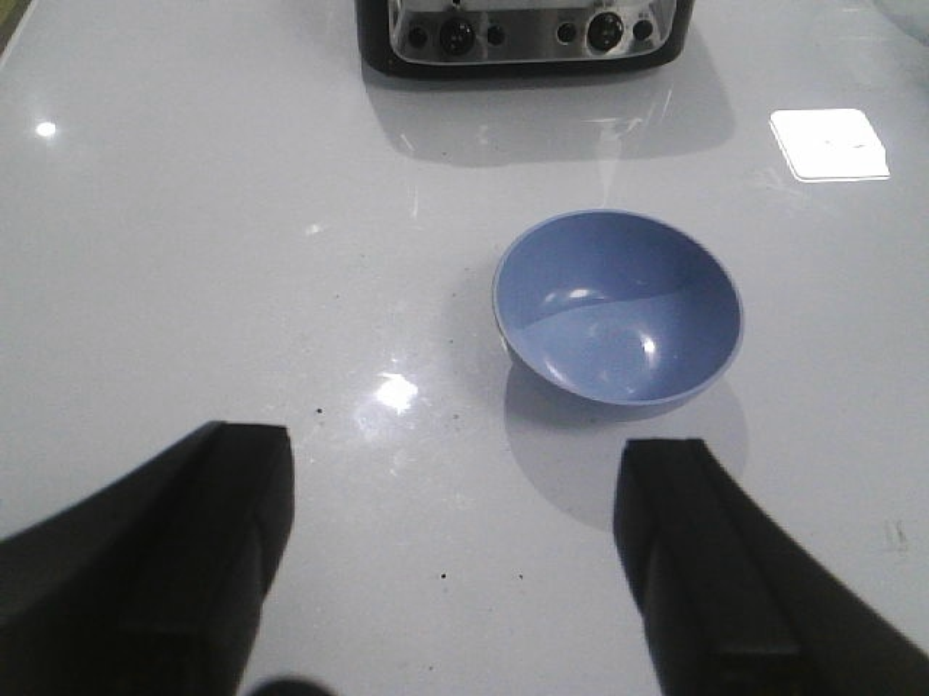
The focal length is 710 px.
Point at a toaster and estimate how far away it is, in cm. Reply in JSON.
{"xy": [408, 36], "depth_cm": 55.2}
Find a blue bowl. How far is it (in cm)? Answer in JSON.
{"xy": [614, 305], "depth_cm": 44.5}
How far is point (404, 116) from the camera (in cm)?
56.8
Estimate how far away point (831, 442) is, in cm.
39.8
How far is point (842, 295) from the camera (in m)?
0.461
